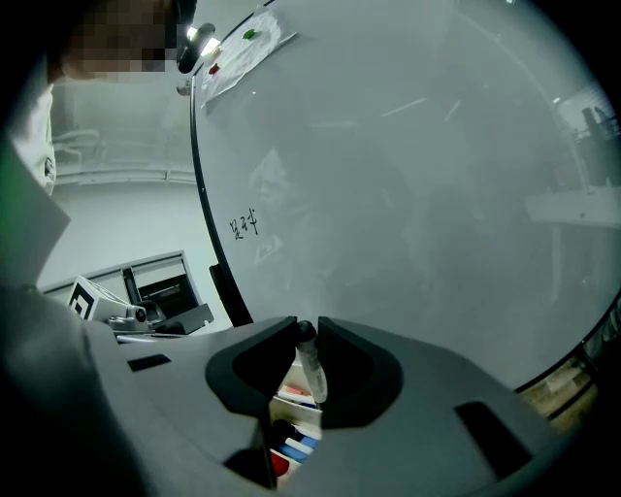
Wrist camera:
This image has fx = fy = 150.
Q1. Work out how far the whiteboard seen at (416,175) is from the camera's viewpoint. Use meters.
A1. ~0.082 m

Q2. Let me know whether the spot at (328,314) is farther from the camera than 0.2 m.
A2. no

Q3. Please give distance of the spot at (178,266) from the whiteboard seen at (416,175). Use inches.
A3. ~97.1 in

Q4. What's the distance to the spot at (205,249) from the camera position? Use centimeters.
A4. ~191.4 cm

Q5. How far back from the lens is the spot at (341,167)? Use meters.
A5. ~0.104 m

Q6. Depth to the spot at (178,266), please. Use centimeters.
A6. ~162.5 cm

